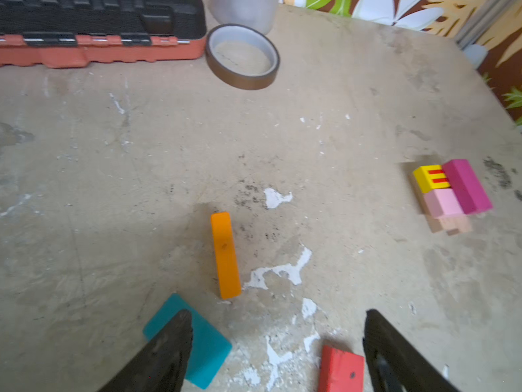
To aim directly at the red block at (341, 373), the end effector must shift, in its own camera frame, down.
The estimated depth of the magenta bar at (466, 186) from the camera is 9.8 inches.
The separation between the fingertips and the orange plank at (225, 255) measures 3.0 inches.
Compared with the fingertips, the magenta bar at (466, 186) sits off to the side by 8.4 inches right.
